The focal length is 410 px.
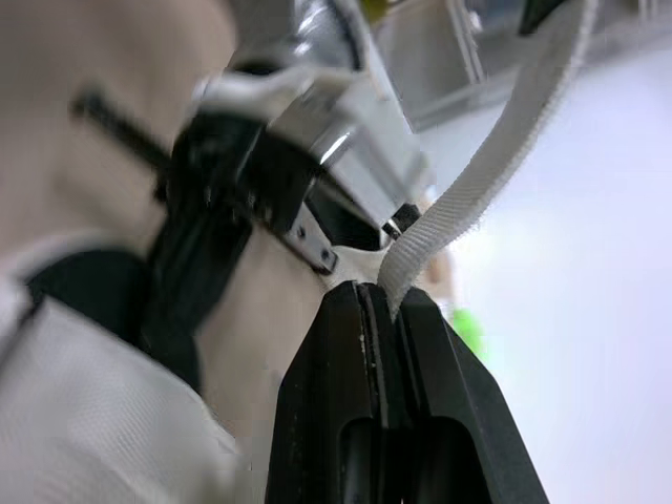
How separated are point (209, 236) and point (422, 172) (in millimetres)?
82

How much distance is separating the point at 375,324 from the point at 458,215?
25 mm

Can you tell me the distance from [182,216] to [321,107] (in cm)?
7.2

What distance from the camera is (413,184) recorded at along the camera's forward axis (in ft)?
0.405

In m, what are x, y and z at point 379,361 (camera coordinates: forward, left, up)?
(0.064, -0.006, -0.016)

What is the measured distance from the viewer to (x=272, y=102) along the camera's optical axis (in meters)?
0.126

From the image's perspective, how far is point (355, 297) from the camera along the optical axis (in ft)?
0.248

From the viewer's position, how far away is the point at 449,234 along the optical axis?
7.5cm

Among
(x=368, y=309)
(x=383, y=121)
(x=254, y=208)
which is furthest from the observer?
(x=254, y=208)

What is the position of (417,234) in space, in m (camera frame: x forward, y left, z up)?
(0.080, -0.015, 0.004)

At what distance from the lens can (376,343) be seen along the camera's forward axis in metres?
0.067

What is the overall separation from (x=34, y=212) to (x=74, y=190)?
0.058ft

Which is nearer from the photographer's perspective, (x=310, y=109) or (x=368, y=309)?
(x=368, y=309)

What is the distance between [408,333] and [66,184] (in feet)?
0.506

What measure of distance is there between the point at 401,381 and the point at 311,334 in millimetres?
18

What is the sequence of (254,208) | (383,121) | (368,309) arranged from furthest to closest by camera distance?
(254,208)
(383,121)
(368,309)

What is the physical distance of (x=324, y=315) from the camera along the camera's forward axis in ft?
0.237

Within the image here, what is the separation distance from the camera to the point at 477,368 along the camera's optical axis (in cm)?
6.6

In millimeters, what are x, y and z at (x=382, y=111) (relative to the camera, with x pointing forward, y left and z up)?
(112, -12, 39)

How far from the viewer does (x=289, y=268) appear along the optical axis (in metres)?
0.319

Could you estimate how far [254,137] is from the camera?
0.128 m

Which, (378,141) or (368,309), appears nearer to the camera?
(368,309)

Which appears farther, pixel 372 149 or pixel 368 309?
pixel 372 149
